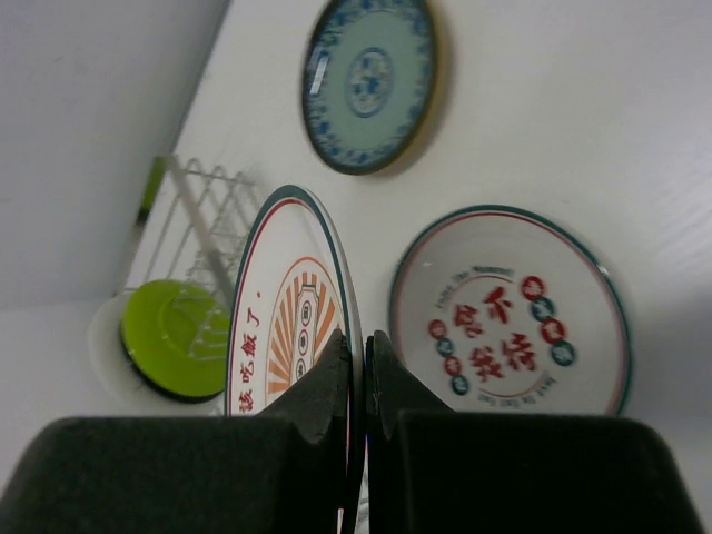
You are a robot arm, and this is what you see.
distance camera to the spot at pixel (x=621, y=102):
23.3 cm.
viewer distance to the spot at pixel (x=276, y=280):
21.3 cm.
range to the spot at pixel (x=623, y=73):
23.0 cm.
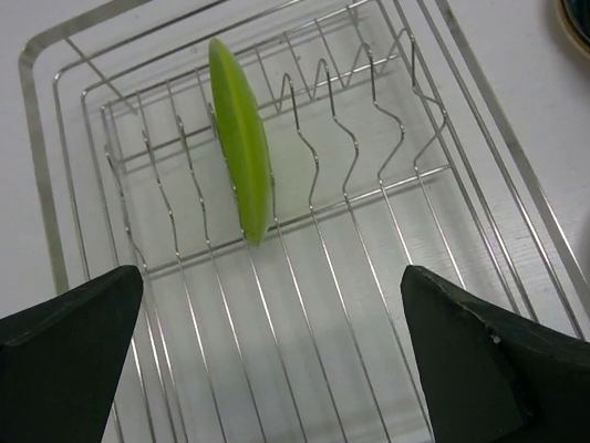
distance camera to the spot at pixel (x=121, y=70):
43.8 cm.
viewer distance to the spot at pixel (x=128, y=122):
42.2 cm.
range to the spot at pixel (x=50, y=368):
9.2 cm.
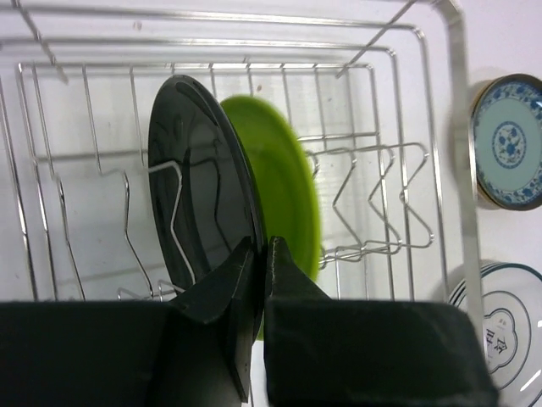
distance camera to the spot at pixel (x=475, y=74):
36.1 cm.
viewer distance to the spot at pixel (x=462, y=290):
34.6 cm.
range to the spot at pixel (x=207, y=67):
27.0 cm.
